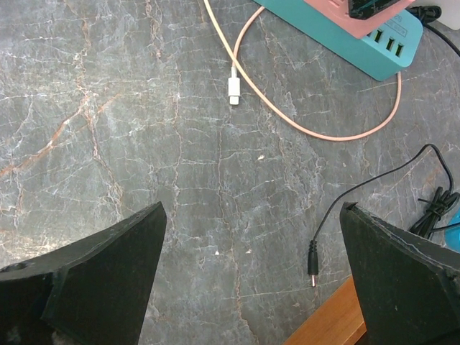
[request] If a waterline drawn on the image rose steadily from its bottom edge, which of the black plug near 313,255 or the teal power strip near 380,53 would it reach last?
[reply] the teal power strip
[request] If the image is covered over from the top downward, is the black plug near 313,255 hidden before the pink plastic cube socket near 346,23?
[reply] no
